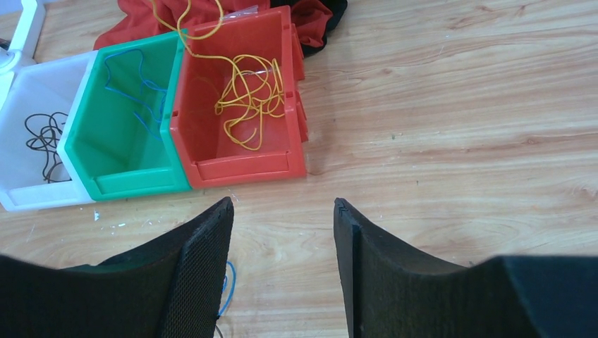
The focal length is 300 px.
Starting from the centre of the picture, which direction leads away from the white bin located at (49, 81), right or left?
right

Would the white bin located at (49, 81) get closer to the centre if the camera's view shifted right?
no

